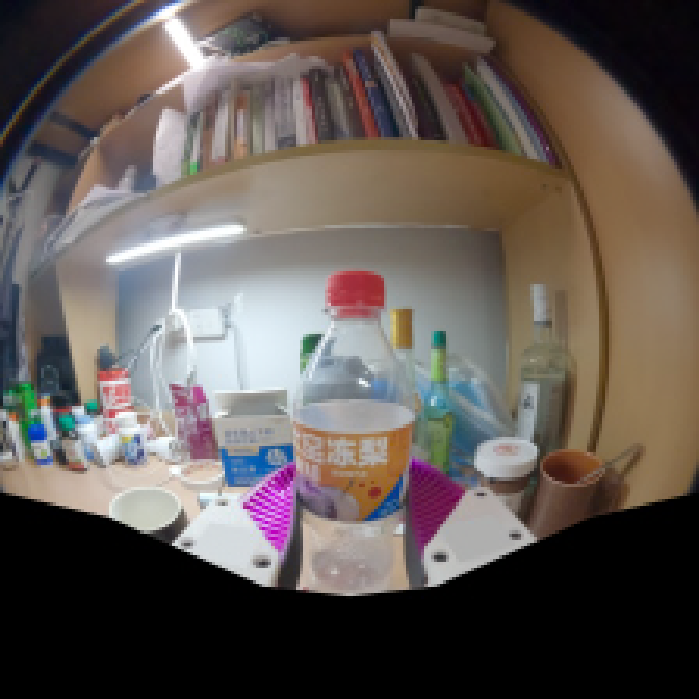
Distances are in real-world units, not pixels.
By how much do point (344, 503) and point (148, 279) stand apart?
2.798 feet

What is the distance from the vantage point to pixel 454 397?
393 mm

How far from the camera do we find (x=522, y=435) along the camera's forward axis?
335 millimetres

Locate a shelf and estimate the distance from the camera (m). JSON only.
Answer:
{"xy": [344, 182], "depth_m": 0.326}

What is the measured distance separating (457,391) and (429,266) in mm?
361

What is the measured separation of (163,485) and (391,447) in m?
0.49

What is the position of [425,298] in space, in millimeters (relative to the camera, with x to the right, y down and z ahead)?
(181, -121, 637)

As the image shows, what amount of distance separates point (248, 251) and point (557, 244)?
683 mm

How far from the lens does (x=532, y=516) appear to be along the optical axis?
0.23 meters

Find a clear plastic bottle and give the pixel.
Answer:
(354, 400)

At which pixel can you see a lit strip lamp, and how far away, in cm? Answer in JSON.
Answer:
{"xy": [179, 238], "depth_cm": 34.8}

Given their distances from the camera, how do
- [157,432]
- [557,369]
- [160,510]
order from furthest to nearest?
[157,432], [557,369], [160,510]

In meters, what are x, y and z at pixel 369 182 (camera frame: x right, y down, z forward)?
(0.026, -0.230, 0.329)

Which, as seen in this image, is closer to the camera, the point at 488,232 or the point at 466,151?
the point at 466,151

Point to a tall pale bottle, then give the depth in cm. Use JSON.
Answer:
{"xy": [544, 369], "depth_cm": 31.2}

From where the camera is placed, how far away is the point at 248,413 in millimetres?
417

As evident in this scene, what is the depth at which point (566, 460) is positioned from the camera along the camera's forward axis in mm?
256

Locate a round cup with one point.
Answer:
[148, 513]

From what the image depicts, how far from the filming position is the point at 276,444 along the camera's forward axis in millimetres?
416

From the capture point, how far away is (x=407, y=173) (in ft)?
0.99

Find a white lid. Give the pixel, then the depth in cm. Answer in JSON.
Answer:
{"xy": [503, 466], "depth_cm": 24.8}

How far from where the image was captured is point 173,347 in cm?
64.8

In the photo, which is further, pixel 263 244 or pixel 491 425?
pixel 263 244
